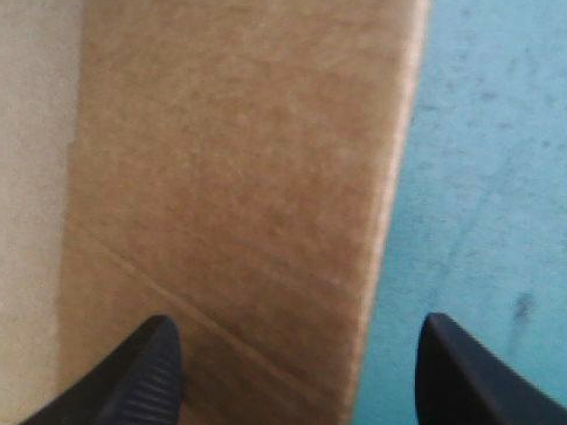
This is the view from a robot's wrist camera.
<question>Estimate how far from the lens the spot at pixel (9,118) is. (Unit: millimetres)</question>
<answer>201 millimetres</answer>
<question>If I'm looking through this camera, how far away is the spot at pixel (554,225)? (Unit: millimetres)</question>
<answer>205 millimetres</answer>
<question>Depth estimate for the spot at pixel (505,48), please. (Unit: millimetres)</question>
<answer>197 millimetres</answer>
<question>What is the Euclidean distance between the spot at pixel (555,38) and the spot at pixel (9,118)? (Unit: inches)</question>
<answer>7.4 inches</answer>
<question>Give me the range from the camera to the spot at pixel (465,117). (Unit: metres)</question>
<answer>0.200 metres</answer>
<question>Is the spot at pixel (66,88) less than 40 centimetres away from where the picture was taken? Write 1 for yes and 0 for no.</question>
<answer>1</answer>
